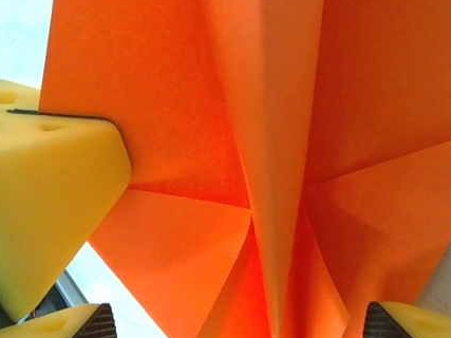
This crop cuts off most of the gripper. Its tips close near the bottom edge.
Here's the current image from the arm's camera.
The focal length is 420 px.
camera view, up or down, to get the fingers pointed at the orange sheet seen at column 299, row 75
From the wrist cam's viewpoint, getting the tool on the orange sheet seen at column 299, row 75 means going up.
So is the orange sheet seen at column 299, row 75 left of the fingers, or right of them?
Relative to my fingers, the orange sheet seen at column 299, row 75 is on my right.
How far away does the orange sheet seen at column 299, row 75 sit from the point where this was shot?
The orange sheet seen at column 299, row 75 lies at roughly 0.073 metres from the camera.
